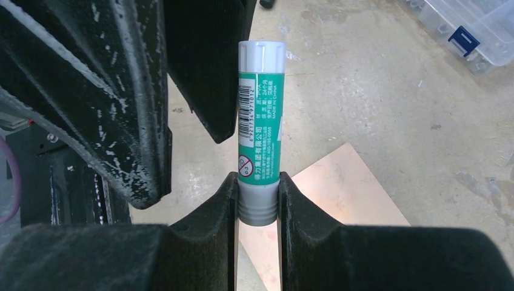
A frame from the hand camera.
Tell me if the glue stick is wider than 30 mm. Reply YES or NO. NO
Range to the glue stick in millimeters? 99 mm
